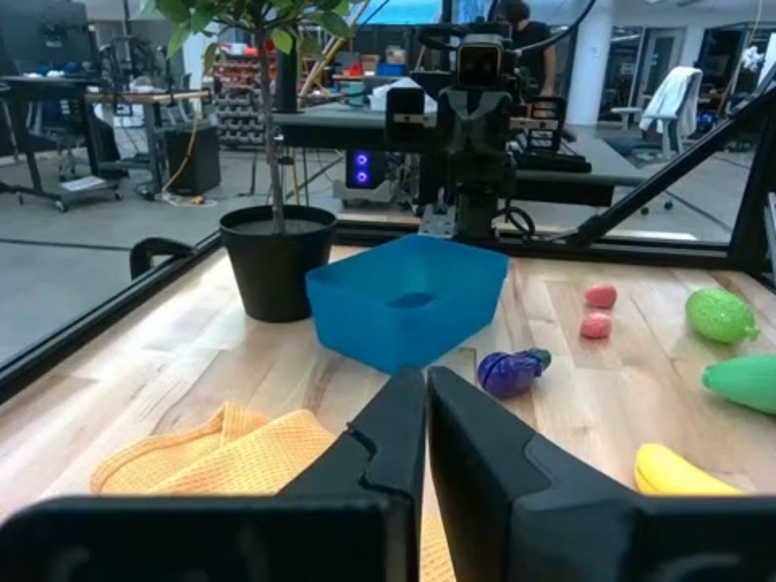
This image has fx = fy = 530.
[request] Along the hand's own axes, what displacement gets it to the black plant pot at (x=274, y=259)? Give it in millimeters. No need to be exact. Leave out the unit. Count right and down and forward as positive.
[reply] [-118, 92, 419]
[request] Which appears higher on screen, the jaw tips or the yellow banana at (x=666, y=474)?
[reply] the jaw tips
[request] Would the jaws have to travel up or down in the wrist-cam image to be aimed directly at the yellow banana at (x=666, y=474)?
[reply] down
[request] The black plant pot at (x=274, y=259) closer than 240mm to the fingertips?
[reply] no
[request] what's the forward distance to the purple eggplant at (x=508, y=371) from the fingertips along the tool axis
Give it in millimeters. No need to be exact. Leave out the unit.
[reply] 298
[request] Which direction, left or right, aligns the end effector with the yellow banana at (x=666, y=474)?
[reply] right
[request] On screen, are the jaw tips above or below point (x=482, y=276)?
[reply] below
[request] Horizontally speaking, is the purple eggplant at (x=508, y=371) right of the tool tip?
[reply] yes
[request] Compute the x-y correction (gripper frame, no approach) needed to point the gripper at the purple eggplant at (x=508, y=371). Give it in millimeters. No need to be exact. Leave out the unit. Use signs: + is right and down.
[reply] [99, 155]
